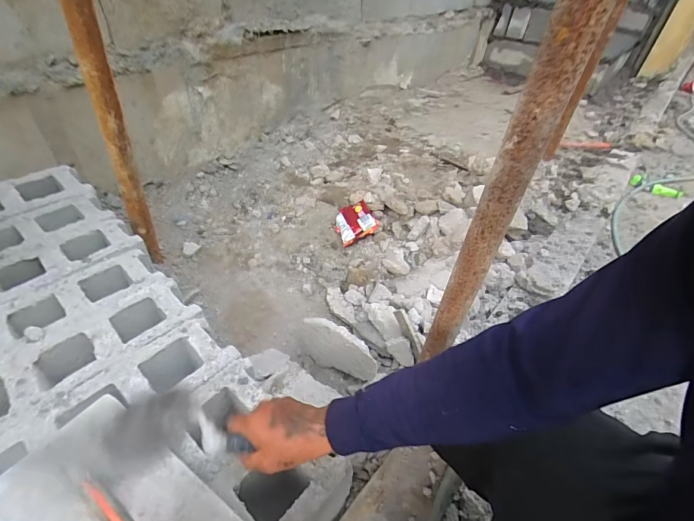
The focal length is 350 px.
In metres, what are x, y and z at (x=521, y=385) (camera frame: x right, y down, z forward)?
(0.157, 0.112, 0.318)

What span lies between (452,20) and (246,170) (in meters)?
1.853

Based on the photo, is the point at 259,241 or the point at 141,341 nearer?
the point at 141,341

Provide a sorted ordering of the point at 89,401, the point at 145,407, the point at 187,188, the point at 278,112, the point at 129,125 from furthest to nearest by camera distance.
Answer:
1. the point at 278,112
2. the point at 187,188
3. the point at 129,125
4. the point at 89,401
5. the point at 145,407

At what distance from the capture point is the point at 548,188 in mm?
1211

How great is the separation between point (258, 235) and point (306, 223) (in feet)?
0.507

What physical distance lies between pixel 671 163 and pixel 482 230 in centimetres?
190.4

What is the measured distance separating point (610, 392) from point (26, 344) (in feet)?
2.507

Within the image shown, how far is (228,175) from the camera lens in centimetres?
125.6

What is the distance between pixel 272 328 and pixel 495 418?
597 millimetres

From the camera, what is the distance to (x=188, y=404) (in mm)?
415

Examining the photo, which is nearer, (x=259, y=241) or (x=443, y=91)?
(x=259, y=241)

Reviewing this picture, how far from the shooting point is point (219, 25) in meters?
1.106

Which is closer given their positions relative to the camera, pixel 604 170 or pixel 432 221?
pixel 432 221

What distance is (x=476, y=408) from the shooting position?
34.0 centimetres

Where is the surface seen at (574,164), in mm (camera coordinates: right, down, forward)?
(1022, -429, 1588)

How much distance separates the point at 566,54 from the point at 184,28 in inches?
43.12

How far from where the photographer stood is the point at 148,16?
37.52 inches

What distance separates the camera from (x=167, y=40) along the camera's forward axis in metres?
1.004

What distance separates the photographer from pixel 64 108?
0.894m

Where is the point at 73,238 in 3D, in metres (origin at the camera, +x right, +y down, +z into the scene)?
(-0.560, -0.046, 0.724)

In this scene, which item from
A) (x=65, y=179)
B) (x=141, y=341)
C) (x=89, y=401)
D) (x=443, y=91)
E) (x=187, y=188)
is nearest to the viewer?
(x=89, y=401)

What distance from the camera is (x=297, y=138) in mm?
1460
